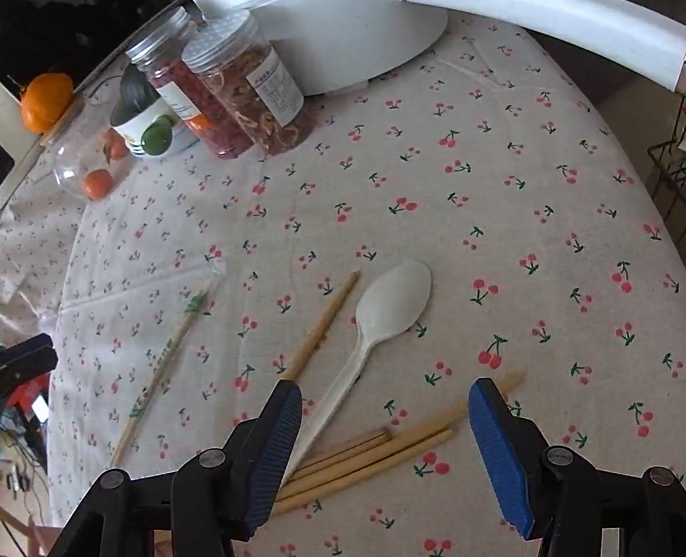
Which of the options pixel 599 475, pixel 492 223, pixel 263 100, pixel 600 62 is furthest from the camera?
pixel 600 62

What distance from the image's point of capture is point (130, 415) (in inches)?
9.69

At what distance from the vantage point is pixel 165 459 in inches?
8.56

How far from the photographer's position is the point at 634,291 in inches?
5.82

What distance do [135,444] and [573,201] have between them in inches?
13.98

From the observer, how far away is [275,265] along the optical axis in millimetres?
246

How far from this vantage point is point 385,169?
0.805 feet

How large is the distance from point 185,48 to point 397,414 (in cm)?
28.6

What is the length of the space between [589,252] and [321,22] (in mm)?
239

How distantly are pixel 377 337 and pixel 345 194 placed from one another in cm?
10.6

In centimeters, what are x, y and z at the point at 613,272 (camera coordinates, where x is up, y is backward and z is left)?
(0.5, -15.7, -14.5)

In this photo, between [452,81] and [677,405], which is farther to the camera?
[452,81]

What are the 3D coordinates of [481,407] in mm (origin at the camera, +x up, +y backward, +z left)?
(-38, -97, -40)

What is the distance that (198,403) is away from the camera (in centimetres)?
22.5

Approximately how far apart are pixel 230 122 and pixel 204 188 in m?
0.07

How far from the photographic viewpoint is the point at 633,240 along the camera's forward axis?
0.16 metres

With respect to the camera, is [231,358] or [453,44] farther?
[453,44]

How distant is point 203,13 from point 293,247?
0.690 ft

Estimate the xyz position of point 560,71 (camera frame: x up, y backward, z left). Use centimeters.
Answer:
(17.7, -22.8, -17.4)

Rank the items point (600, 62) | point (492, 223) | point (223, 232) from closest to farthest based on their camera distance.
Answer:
point (492, 223) → point (223, 232) → point (600, 62)

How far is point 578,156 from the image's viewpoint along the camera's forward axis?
193 mm

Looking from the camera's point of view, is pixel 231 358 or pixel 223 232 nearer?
pixel 231 358

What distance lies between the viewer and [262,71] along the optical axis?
0.746 ft
